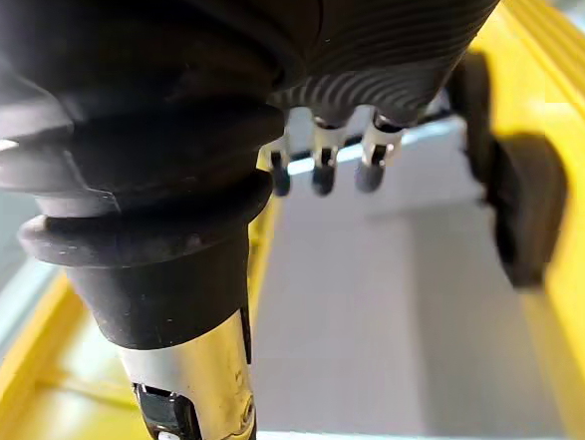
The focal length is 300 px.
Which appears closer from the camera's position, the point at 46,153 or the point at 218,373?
the point at 46,153

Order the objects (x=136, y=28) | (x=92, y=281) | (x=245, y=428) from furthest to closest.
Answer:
(x=245, y=428)
(x=92, y=281)
(x=136, y=28)

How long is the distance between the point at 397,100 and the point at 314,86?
0.085ft

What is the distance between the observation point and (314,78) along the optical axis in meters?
0.081

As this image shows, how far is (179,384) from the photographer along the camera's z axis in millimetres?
80

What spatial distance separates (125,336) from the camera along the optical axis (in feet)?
0.232

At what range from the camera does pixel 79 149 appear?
4.7cm

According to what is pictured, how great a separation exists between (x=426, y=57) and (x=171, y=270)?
78mm

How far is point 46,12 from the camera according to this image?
37mm

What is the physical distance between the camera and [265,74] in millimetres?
62

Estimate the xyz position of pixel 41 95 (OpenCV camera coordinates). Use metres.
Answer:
(-0.037, -0.018, 0.043)

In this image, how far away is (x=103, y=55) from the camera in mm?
42

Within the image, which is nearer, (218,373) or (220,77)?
(220,77)

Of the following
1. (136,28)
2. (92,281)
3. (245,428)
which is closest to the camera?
(136,28)

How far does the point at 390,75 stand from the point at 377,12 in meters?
0.022

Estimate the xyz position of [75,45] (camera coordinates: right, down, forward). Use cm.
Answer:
(-3.0, -2.4, 4.0)

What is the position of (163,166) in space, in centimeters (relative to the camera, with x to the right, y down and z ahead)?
(-2.2, -0.9, 5.1)

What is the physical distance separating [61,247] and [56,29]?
36 mm

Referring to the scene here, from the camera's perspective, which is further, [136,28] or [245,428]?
[245,428]

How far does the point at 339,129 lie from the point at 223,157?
0.086m

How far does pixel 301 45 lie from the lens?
6.2 cm

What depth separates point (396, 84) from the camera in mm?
85
